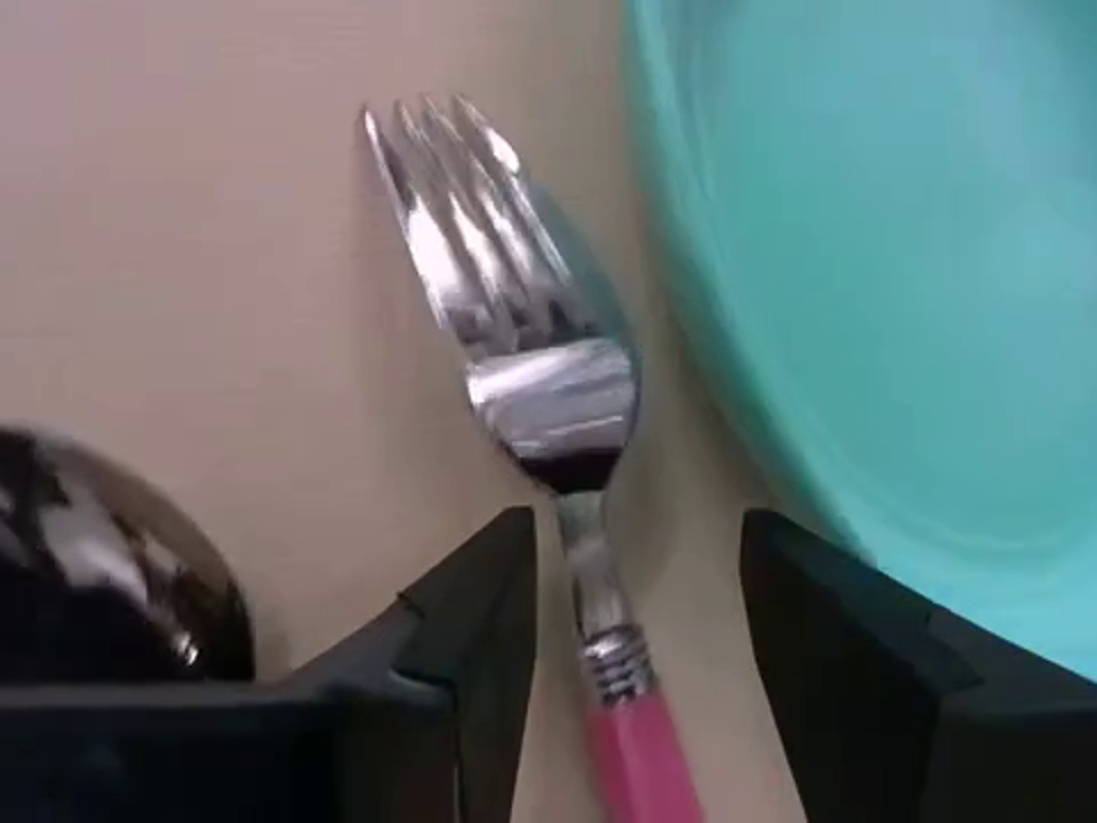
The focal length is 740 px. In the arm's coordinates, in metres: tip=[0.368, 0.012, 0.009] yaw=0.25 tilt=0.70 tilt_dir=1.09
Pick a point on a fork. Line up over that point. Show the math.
Fork: at (529, 344)
Where the gripper would land: (568, 544)
Offset right in the picture: about -0.018 m
Offset up in the picture: about 0.030 m
Picture right, in the arm's axes = (cos(yaw), sin(yaw)) = (cos(0.25), sin(0.25)) = (0.969, 0.247)
Picture up, in the arm's axes = (-sin(yaw), cos(yaw)) = (-0.247, 0.969)
Move = offset right * picture right + offset up * picture up = -0.018 * (0.969, 0.247) + 0.030 * (-0.247, 0.969) = (-0.025, 0.025) m
New position = tip + move = (0.368, 0.012) + (-0.025, 0.025) = (0.343, 0.037) m
Length of the move = sqrt((-0.025)^2 + 0.025^2) = 0.035 m
Lined up before the move (within 0.02 m)? 0.035 >= 0.02, so no
